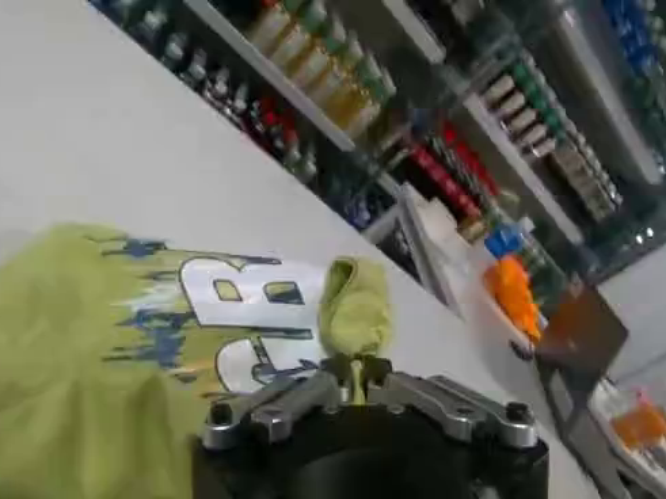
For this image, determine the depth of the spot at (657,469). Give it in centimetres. 162.2 cm.
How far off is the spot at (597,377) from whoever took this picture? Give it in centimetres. 82.8 cm.
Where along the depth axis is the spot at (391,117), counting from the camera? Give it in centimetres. 132.9 cm.
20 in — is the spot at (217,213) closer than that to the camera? Yes.
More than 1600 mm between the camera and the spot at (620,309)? Yes.
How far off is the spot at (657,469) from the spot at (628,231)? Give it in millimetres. 878 mm.
